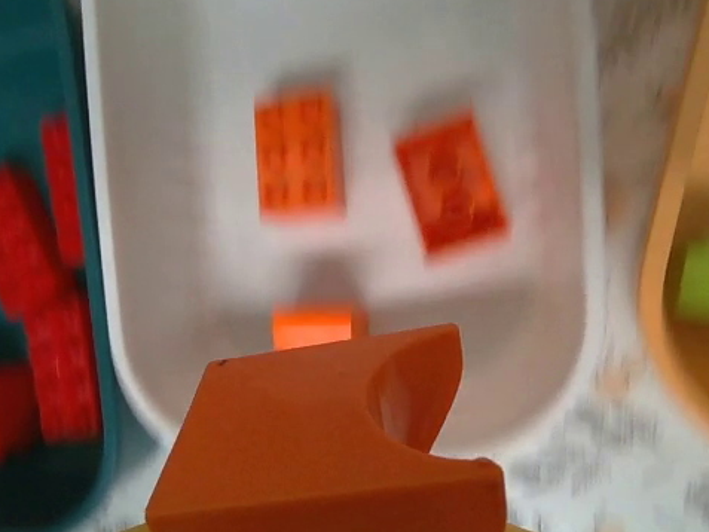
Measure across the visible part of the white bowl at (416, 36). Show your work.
Actual span: about 16.3 cm
Edge pixels: (98, 204), (601, 204)
Apparent span = 601 - 98 = 503 px
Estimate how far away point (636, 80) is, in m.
0.214
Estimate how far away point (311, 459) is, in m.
0.065
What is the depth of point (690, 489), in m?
0.216
